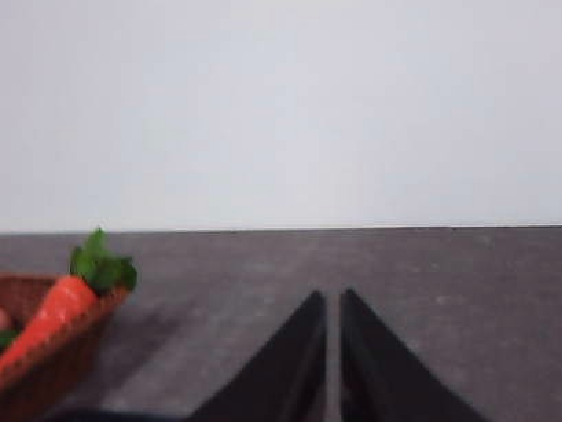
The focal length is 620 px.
[request] Looking down the gripper's axis, how far ahead of the tips is the carrot at column 96, row 271? Give it in inches. Number only.
[reply] 13.2
[request] You're trying to reach the carrot at column 96, row 271. Move left or right?
[reply] left
